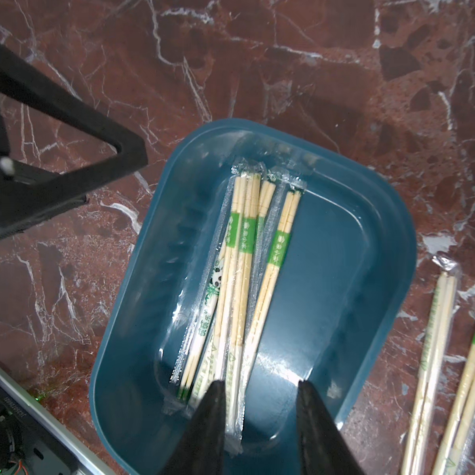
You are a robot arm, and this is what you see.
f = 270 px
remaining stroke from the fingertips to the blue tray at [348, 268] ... 5 in.
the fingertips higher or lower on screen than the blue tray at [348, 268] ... Lower.
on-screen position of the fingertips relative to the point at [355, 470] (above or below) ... Above.
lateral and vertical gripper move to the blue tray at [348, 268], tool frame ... Right 3 in / down 1 in.
